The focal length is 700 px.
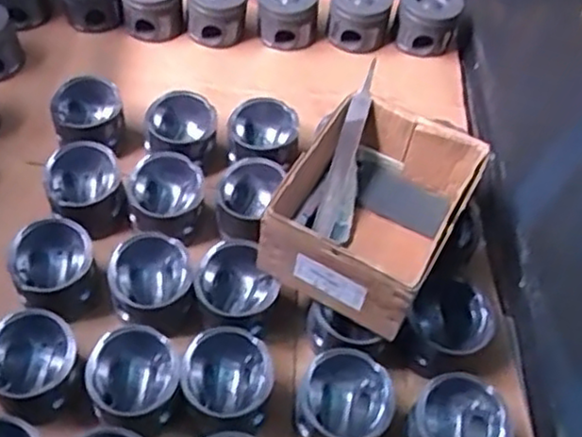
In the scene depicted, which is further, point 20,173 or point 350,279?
point 20,173

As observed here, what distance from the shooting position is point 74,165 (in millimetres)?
779

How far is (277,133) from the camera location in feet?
2.78

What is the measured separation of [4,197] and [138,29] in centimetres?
30.4

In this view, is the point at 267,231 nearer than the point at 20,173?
Yes

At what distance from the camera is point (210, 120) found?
823 millimetres

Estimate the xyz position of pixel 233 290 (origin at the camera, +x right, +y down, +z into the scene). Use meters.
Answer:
(-0.060, 0.075, 0.737)

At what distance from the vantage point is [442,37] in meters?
0.98

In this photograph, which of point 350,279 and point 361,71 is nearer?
point 350,279

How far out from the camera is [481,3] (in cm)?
109.7

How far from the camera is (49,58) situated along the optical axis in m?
0.94

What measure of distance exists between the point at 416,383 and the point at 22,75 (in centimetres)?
64.9

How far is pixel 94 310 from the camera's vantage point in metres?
0.74

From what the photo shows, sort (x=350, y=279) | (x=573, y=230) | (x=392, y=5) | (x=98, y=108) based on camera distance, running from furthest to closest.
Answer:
1. (x=392, y=5)
2. (x=98, y=108)
3. (x=573, y=230)
4. (x=350, y=279)

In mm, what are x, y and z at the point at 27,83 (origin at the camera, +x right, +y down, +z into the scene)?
(-362, -185, 935)

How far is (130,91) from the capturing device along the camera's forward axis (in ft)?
3.13

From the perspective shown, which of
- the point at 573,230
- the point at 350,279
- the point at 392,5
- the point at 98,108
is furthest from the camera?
the point at 392,5

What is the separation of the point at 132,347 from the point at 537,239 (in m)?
0.45

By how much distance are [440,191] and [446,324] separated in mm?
139

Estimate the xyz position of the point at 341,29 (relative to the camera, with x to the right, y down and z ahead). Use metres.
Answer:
(0.070, -0.261, 0.970)

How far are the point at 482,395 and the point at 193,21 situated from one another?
61.6 cm

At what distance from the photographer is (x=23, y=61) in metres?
0.93

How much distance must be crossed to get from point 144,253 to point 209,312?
0.10m
